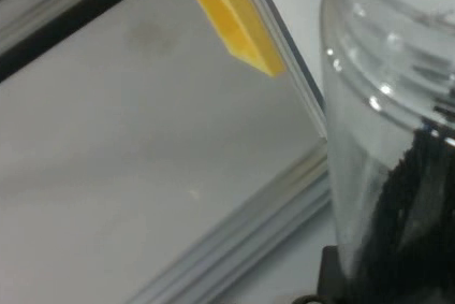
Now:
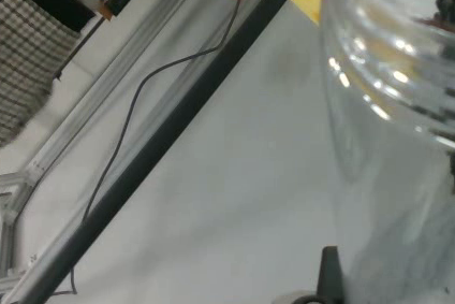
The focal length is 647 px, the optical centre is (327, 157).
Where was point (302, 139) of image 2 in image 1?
[150, 110]
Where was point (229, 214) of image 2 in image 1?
[49, 168]
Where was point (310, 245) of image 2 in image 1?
[132, 219]
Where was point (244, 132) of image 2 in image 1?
[87, 88]
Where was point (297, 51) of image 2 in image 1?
[166, 21]
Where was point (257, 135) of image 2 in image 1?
[101, 95]
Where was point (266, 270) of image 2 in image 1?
[78, 234]
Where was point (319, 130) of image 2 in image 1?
[170, 106]
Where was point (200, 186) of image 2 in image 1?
[23, 132]
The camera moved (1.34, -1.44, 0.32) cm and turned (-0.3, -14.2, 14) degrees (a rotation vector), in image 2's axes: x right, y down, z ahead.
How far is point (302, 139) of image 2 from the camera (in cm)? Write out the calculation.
In image 1: (150, 110)
Lens distortion: small
Corrected for the turn = (150, 110) rotated by (0.3, 14.2, -14) degrees = (307, 132)
Shift in y = 132 - 139 = -7 px, too small to triangulate
Depth ≈ 139.3 cm
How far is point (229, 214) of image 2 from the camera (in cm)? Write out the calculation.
In image 1: (49, 168)
Lens distortion: small
Corrected for the turn = (49, 168) rotated by (0.3, 14.2, -14) degrees = (232, 208)
Shift in y = 208 - 214 = -6 px, too small to triangulate
Depth ≈ 140.9 cm
